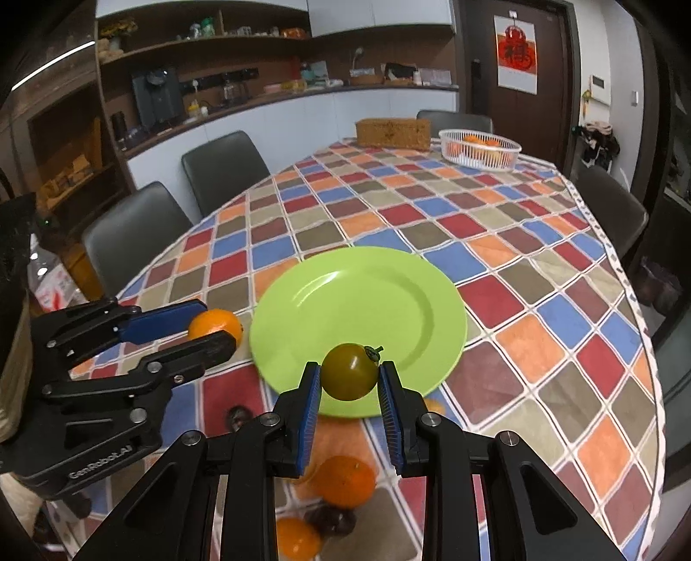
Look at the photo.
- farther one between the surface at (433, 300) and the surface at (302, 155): The surface at (302, 155)
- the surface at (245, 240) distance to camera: 44.2 cm
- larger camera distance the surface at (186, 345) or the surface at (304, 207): The surface at (304, 207)
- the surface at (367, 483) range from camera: 14.5 cm
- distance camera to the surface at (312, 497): 16.0 cm
